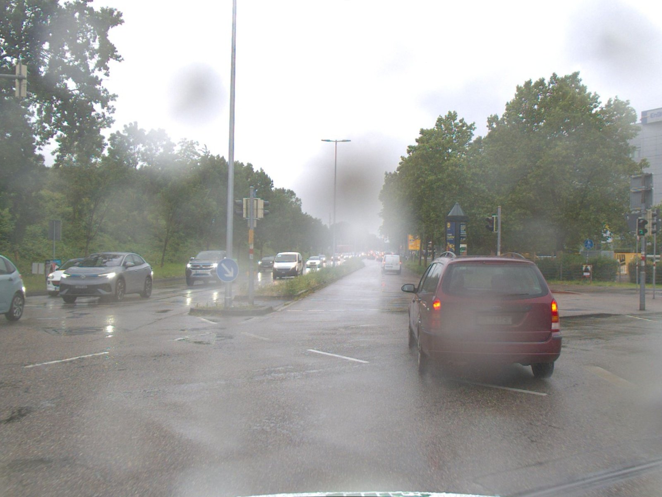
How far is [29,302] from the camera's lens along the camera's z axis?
51.9 feet

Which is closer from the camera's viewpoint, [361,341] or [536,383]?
[536,383]

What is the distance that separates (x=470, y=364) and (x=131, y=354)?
205 inches

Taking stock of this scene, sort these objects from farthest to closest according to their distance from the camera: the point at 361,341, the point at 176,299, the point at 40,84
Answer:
1. the point at 40,84
2. the point at 176,299
3. the point at 361,341

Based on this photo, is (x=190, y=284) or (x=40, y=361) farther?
(x=190, y=284)

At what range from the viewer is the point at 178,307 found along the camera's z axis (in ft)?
56.6

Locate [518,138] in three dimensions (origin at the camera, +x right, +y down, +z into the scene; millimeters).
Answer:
(15791, -8868, 56025)

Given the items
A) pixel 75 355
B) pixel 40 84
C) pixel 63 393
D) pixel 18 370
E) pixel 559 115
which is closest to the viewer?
pixel 63 393

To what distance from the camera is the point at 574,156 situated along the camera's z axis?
167ft

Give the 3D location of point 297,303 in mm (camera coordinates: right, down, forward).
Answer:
(-1066, 1645, 21139)

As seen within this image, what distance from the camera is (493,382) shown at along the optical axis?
7.41 meters

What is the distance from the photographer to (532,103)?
174 feet

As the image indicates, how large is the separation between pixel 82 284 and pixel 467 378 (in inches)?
681

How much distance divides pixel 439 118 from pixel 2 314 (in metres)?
46.7

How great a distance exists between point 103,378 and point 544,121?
55.6 meters

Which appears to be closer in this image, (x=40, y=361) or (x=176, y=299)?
(x=40, y=361)

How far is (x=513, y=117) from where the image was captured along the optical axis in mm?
54288

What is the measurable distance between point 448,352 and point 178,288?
11267 mm

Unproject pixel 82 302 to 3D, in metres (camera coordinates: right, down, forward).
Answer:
(-8.09, 1.67, 21.91)

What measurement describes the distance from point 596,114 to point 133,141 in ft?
139

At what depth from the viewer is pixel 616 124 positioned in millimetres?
50559

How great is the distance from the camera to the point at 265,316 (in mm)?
16926

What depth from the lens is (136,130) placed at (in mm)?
65600
